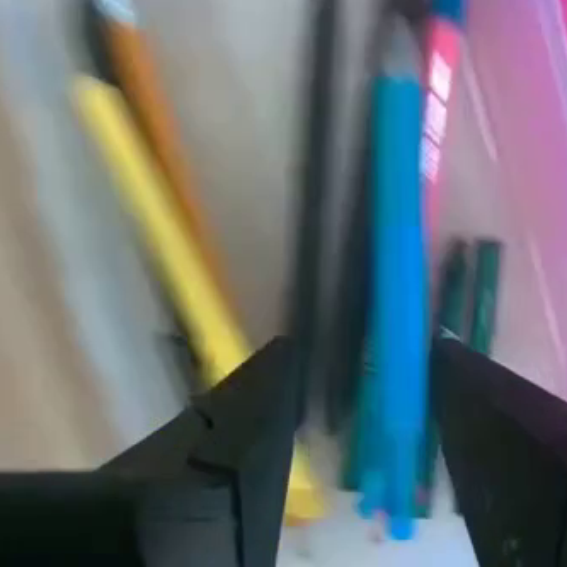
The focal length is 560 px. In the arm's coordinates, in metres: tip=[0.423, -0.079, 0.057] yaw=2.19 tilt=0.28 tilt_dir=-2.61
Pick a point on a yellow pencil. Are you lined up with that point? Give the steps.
Yellow pencil: at (220, 346)
Where the gripper would land: (340, 309)
Gap right in the picture ≈ -0.034 m
Gap up in the picture ≈ -0.009 m
Picture right, in the arm's axes = (cos(yaw), sin(yaw)) = (cos(2.19), sin(2.19)) = (-0.580, 0.814)
Picture up, in the arm's axes = (-sin(yaw), cos(yaw)) = (-0.814, -0.580)
Move = gap right × picture right + gap up × picture up = -0.034 × (-0.580, 0.814) + (-0.009) × (-0.814, -0.580) = (0.027, -0.022) m
Target = tip + move = (0.423, -0.079) + (0.027, -0.022) = (0.450, -0.101) m
Distance to move = √(0.027² + (-0.022)²) = 0.035 m
Lined up (within 0.02 m)? 0.035 ≥ 0.02, so no
